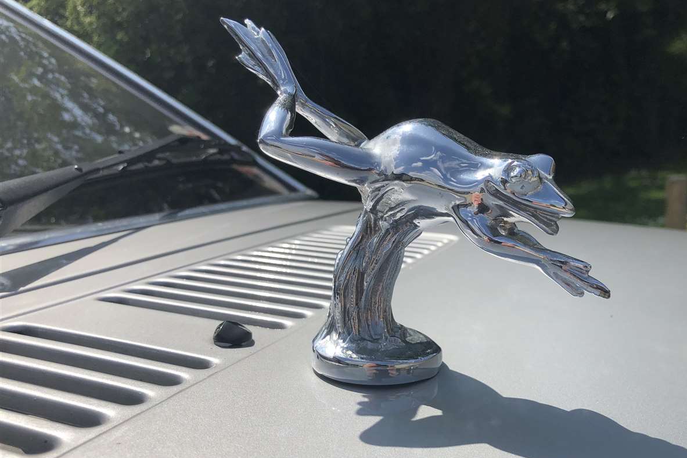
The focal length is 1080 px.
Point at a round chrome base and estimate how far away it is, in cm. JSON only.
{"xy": [378, 359], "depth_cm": 31.8}
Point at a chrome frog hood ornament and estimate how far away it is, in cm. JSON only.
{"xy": [401, 209], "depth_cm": 30.8}
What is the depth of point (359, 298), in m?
0.32
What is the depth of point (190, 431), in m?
0.29
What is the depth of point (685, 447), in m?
0.29
